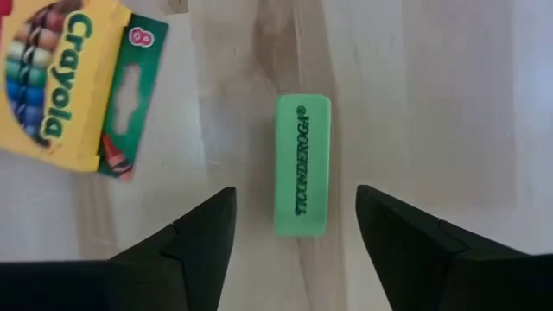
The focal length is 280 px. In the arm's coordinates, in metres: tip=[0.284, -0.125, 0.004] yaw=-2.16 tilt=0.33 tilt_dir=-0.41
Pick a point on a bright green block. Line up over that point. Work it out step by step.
Bright green block: pixel (301, 164)
Going straight down, the gripper lands at: (301, 200)
Offset right in the image ≈ 0.000 m
Offset up in the image ≈ 0.014 m
Image right, in the arm's axes = (cos(yaw), sin(yaw)) = (cos(-2.16), sin(-2.16)) = (-0.556, -0.831)
Image up, in the arm's axes = (-sin(yaw), cos(yaw)) = (0.831, -0.556)
Move = offset right × image right + offset up × image up = 0.000 × (-0.556, -0.831) + 0.014 × (0.831, -0.556) = (0.012, -0.008) m
Goal = tip + move = (0.284, -0.125) + (0.012, -0.008) = (0.296, -0.133) m
Length of the move = √(0.012² + (-0.008)²) = 0.014 m
Lined up to begin with (within 0.02 m)? 0.014 < 0.02, so yes
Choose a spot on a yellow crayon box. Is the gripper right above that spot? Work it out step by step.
Yellow crayon box: pixel (66, 82)
Going straight down, the gripper lands at: (301, 200)
Offset right in the image ≈ -0.095 m
Offset up in the image ≈ 0.046 m
Image right, in the arm's axes = (cos(yaw), sin(yaw)) = (cos(-2.16), sin(-2.16)) = (-0.556, -0.831)
Image up, in the arm's axes = (-sin(yaw), cos(yaw)) = (0.831, -0.556)
Move = offset right × image right + offset up × image up = -0.095 × (-0.556, -0.831) + 0.046 × (0.831, -0.556) = (0.091, 0.053) m
Goal = tip + move = (0.284, -0.125) + (0.091, 0.053) = (0.375, -0.072) m
Length of the move = √(0.091² + 0.053²) = 0.105 m
Lined up (within 0.02 m)? 0.105 ≥ 0.02, so no
